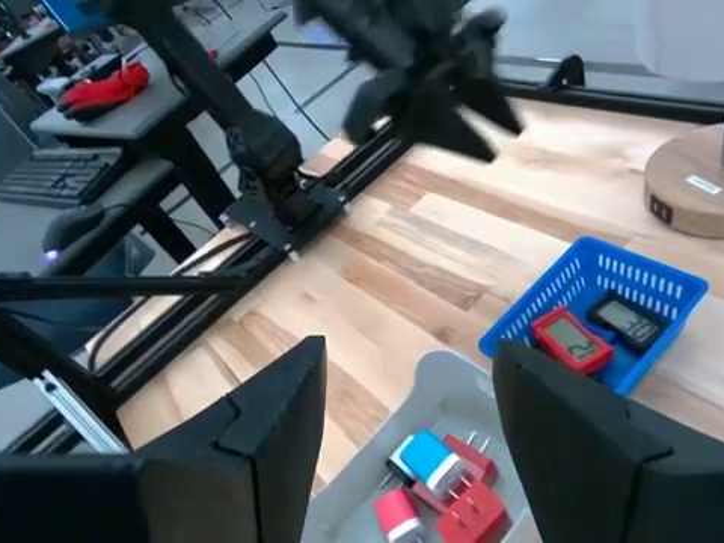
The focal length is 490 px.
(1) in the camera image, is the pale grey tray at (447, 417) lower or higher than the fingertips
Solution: lower
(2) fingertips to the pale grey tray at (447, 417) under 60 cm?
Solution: yep
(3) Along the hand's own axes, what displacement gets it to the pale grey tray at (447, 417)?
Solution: 6.3 cm to the right, 22.0 cm down and 27.4 cm forward
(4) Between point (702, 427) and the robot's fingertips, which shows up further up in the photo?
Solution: the robot's fingertips
